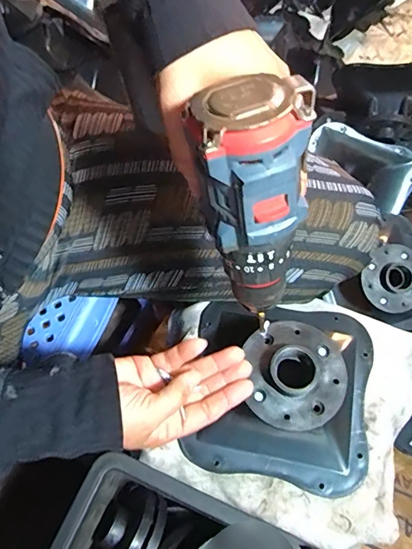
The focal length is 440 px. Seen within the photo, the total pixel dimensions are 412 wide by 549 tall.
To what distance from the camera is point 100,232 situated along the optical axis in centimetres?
41.6

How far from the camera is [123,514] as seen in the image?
0.453 meters

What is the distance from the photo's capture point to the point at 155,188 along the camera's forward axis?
0.404 metres

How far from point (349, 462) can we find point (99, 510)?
25.7cm

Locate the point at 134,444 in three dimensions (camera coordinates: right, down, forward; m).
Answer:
(-0.053, 0.127, 0.328)

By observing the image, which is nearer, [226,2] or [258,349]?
[226,2]

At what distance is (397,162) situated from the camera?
70.4 centimetres

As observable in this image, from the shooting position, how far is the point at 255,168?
8.23 inches

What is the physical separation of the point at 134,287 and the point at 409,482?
1.662 ft

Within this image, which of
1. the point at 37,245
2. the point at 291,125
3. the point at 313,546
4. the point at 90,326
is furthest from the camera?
the point at 90,326

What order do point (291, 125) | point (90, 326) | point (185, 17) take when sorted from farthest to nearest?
point (90, 326)
point (185, 17)
point (291, 125)

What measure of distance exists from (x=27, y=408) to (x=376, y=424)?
0.336m

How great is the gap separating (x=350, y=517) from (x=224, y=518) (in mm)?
119

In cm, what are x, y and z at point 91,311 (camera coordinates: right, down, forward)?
(-13.3, 4.3, 51.0)

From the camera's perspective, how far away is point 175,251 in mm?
417

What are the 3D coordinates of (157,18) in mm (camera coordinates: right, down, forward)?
(-26, -137, 235)

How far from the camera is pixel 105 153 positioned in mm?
414

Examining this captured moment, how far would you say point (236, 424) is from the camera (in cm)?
43.5

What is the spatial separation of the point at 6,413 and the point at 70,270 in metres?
0.168

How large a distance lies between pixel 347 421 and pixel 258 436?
3.60 inches

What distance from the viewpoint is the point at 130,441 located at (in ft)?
1.061

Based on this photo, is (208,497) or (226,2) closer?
(226,2)

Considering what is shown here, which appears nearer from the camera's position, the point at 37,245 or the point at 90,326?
the point at 37,245
